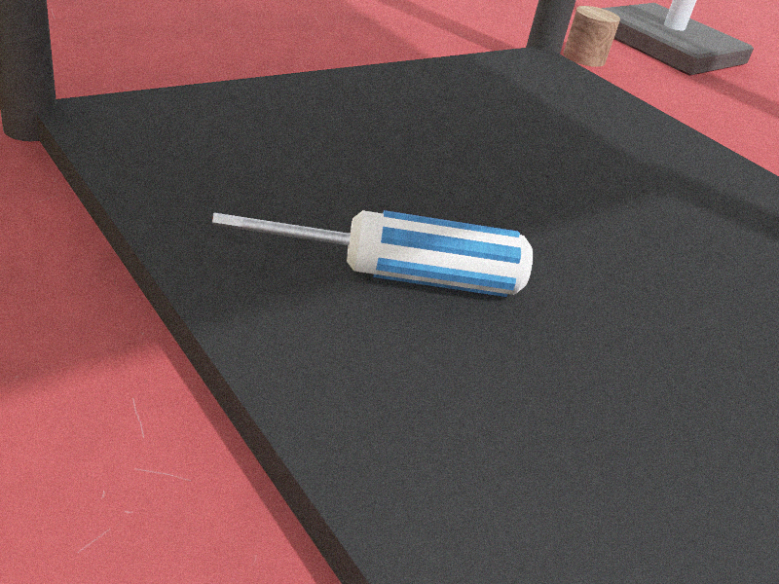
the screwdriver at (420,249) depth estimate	26 centimetres
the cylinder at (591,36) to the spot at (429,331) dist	33 centimetres
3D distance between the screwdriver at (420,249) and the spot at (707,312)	11 centimetres
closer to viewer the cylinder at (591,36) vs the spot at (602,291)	the spot at (602,291)
